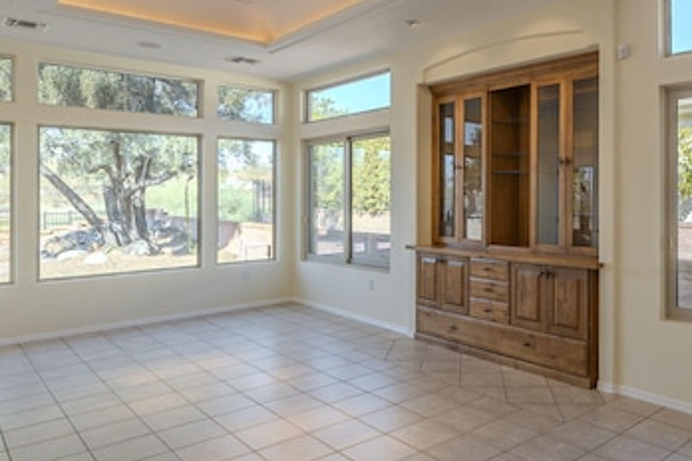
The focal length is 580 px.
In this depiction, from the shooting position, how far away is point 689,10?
3.42m

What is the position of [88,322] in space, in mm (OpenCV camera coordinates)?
(-2534, 915, 6683)

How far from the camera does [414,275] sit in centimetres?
581

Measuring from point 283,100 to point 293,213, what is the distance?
147 cm

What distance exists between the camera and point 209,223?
24.0ft

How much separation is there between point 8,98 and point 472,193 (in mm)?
4528

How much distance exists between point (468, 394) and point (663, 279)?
158 centimetres

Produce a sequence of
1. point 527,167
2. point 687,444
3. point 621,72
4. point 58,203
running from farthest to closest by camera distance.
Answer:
point 58,203 → point 527,167 → point 621,72 → point 687,444

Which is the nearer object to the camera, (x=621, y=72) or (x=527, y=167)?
(x=621, y=72)

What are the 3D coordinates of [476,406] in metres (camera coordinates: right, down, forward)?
(0.90, 1.18, 3.91)

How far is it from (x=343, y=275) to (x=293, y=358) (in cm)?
178

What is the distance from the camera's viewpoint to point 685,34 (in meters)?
3.44

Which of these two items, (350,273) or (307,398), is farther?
(350,273)

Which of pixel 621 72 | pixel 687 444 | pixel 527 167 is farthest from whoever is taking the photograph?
pixel 527 167

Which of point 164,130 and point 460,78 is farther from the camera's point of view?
point 164,130

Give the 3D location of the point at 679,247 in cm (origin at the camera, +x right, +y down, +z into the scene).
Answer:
(225, 12, 361)

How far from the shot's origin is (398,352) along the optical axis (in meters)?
5.33

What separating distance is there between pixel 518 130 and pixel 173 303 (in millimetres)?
4369

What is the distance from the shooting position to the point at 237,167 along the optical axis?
24.7ft

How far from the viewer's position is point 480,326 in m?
4.99

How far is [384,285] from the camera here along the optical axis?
6.30m

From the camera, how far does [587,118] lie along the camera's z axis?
4.21 meters

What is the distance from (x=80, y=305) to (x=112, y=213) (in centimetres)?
99
